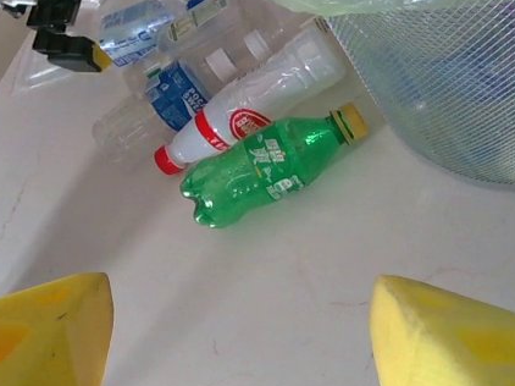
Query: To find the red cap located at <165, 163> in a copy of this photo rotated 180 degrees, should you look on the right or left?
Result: right
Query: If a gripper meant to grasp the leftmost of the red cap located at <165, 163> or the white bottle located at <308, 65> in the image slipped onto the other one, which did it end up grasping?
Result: the white bottle
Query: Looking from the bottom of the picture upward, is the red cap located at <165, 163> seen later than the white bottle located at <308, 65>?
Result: no
